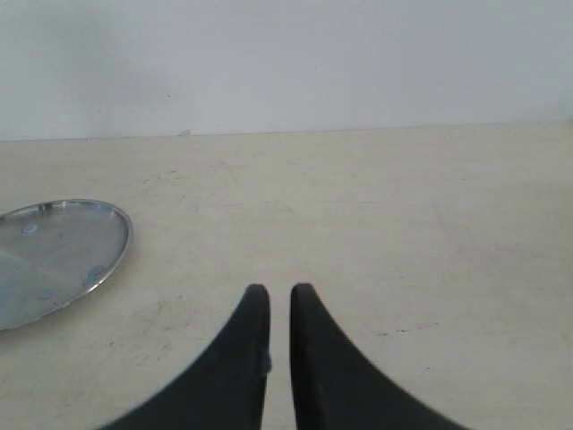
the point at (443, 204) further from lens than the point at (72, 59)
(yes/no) no
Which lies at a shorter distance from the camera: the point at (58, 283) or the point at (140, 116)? the point at (58, 283)
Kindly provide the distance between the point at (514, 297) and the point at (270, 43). about 457 millimetres
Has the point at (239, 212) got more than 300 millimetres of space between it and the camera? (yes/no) yes
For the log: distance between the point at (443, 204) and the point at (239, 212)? about 243 millimetres
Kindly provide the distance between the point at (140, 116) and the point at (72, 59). about 124 millimetres
